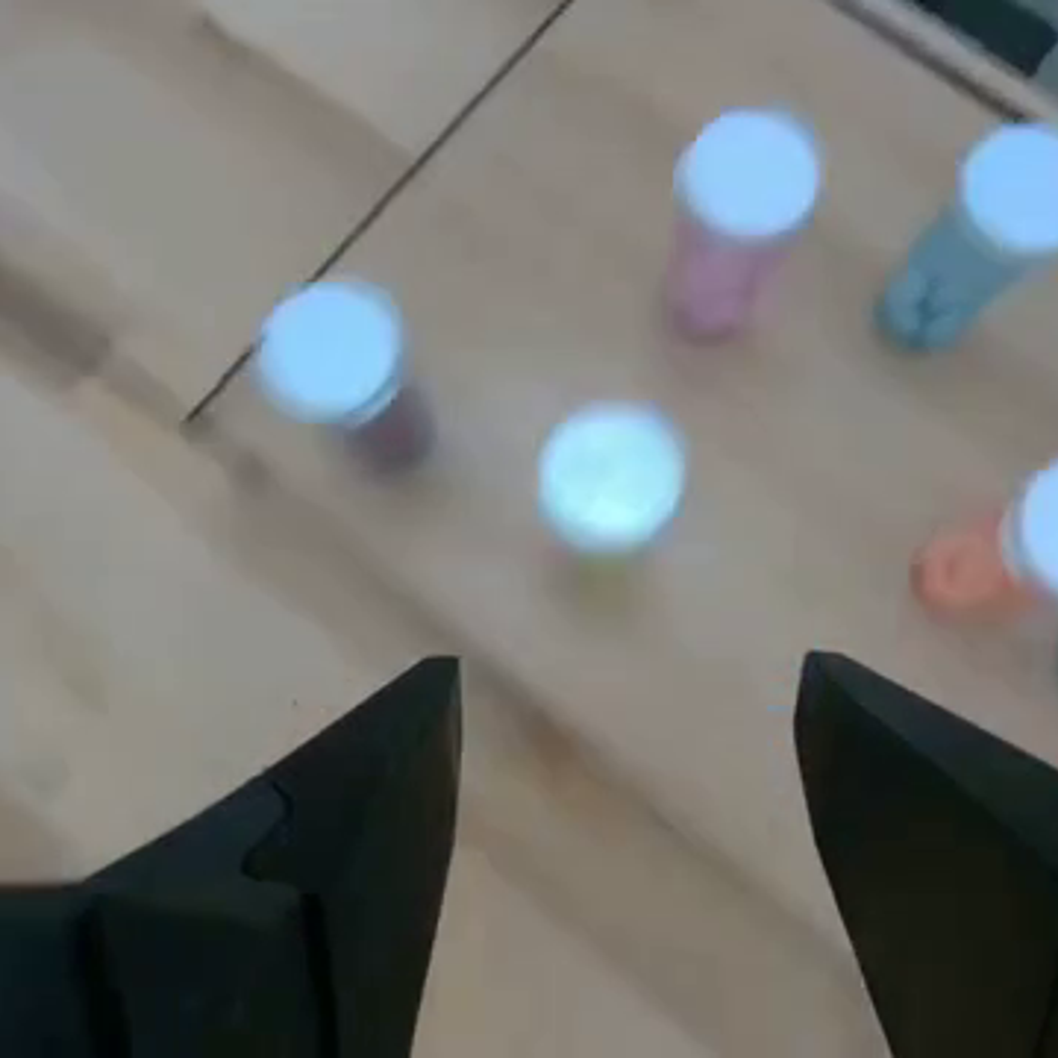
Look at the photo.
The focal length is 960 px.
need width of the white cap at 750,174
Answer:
2.8 cm
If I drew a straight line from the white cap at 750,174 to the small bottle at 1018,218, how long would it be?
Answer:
5.2 cm
